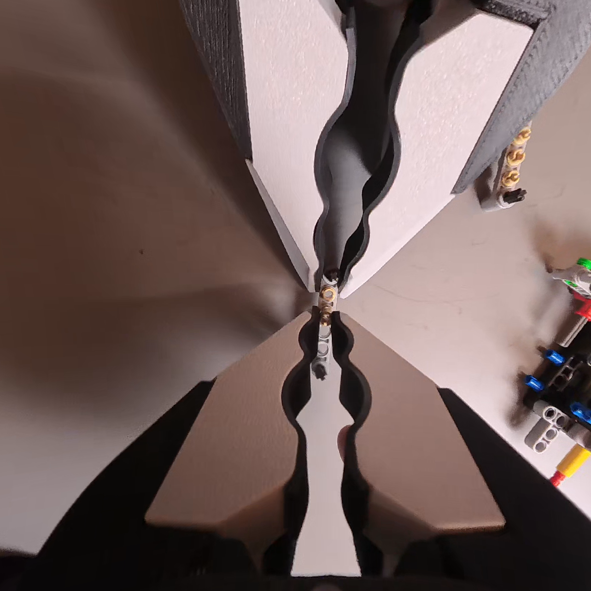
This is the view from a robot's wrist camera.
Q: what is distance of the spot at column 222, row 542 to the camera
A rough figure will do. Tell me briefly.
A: I'd estimate 6cm.
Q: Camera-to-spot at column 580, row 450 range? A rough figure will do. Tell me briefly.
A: I'd say 16cm.
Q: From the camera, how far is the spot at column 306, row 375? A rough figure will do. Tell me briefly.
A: Looks like 10cm.
